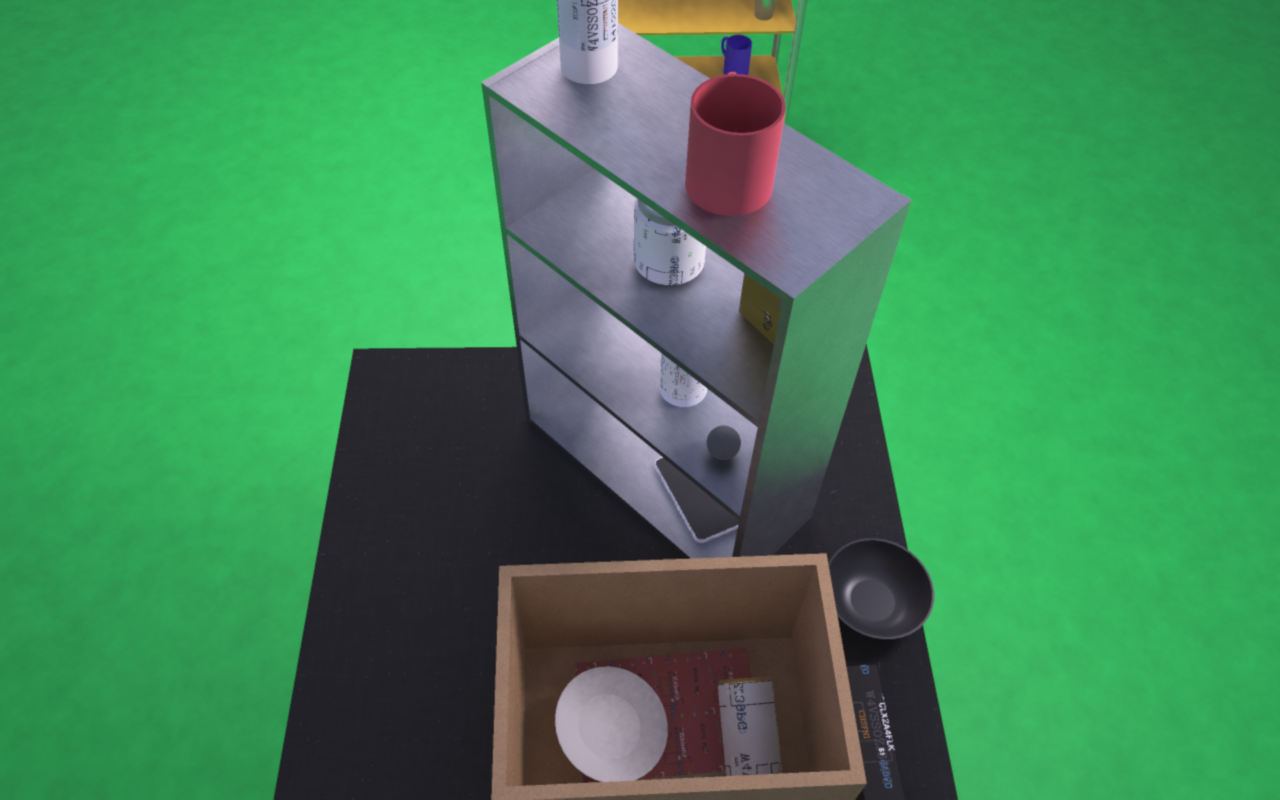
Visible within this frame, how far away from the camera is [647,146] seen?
99.3 centimetres

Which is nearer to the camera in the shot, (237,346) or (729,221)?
(729,221)

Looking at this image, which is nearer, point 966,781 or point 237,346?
point 966,781

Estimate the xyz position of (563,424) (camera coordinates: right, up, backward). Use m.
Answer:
(-0.116, -0.037, -1.530)

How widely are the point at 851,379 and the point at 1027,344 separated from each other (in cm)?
161.9

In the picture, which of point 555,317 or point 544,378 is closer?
point 555,317

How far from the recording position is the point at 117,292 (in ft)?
8.72

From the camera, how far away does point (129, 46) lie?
326.7cm

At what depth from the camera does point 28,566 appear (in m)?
2.20

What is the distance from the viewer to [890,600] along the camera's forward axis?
1.38 meters

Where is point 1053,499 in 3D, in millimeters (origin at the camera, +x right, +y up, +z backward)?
(957, -230, -2335)

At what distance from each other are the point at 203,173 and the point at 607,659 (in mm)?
2249

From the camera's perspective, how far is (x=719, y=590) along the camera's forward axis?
1213mm

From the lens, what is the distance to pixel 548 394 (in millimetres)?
1530

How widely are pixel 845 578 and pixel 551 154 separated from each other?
0.69m

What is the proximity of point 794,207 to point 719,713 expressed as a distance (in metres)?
0.65

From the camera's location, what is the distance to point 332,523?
4.717 feet

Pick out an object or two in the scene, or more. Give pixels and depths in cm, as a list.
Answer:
- plate (611,724): 123.5 cm
- bowl (880,588): 138.8 cm
